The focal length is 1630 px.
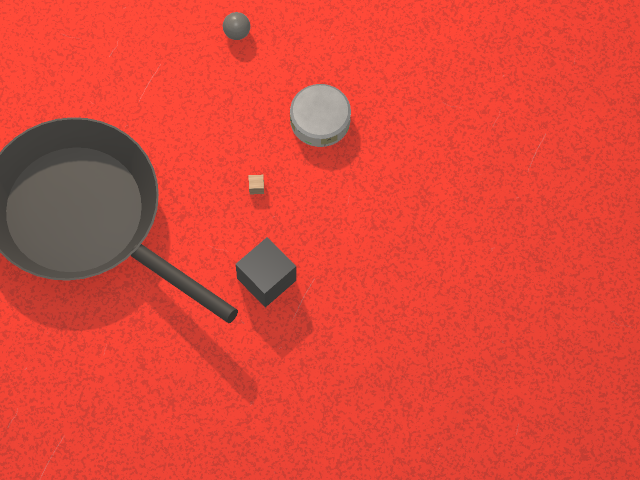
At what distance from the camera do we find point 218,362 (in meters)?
2.172

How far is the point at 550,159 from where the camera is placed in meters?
2.286

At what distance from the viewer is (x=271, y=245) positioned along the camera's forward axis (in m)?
2.173

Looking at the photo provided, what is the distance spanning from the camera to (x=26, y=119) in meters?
2.299

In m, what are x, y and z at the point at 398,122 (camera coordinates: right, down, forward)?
(0.111, -0.166, 2.304)

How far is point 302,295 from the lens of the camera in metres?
2.208

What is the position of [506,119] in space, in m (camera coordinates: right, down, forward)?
(0.264, -0.171, 2.308)

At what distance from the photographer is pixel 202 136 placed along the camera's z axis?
2.293 metres

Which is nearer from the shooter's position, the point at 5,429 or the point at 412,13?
the point at 5,429

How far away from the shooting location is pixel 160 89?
231.9 cm

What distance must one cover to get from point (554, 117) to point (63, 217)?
0.703m

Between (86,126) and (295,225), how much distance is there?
1.052 feet

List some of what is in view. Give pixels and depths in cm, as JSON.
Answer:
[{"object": "block", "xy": [256, 184], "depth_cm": 224.4}]

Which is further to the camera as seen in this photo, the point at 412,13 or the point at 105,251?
the point at 412,13

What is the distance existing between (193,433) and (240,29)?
0.584 meters

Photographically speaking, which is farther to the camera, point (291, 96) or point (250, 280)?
point (291, 96)

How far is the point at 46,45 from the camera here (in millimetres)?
2342

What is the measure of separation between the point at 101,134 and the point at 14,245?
19.5 centimetres
